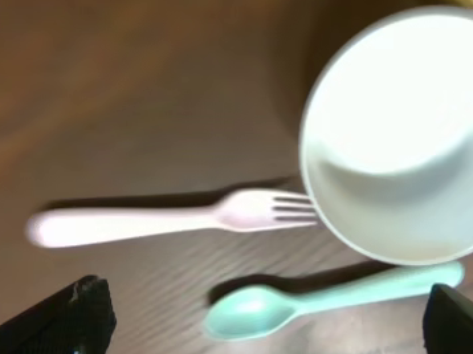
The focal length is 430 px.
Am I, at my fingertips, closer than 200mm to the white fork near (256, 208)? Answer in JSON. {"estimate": true}
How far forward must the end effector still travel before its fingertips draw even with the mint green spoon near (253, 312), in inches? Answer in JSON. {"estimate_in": 5}
